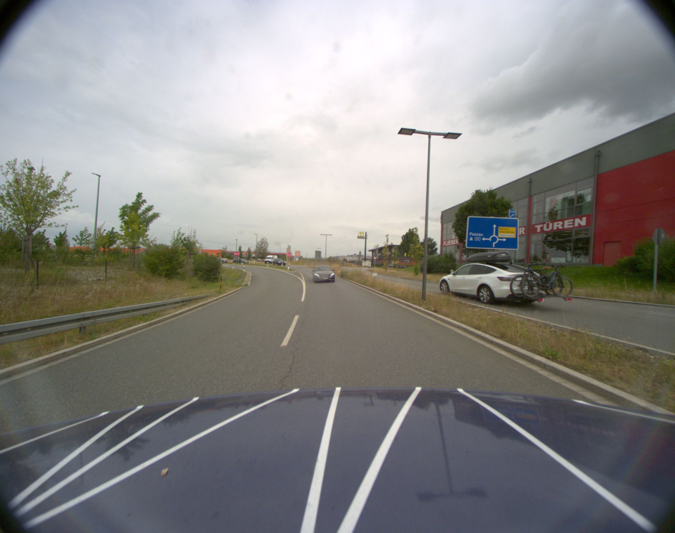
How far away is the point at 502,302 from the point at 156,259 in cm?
2000

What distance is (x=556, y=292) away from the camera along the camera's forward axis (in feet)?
22.3

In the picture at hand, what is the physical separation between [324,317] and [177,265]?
1549 cm

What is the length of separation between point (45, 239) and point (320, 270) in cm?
1915

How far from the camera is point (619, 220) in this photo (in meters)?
19.4

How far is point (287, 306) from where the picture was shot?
33.0 feet

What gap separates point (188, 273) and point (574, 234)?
121 feet

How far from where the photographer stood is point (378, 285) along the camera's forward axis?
52.1ft

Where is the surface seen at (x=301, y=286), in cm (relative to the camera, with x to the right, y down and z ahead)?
(-297, 134, 1878)

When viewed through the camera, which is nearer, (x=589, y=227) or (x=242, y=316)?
(x=242, y=316)

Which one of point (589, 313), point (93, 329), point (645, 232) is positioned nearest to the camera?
point (93, 329)

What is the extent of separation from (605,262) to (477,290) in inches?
810

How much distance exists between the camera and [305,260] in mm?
65611

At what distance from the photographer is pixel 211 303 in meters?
10.5

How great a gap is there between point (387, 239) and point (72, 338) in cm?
3601

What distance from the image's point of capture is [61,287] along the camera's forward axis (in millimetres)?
10159

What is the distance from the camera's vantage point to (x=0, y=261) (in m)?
13.1

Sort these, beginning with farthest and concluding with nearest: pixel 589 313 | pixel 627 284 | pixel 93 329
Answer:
pixel 627 284
pixel 589 313
pixel 93 329

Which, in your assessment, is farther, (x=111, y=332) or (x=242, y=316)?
(x=242, y=316)

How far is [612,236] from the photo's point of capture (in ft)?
65.2

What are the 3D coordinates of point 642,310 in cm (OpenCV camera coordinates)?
(1043, 143, 816)

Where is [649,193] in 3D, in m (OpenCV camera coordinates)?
(23.27, -5.67, 17.74)
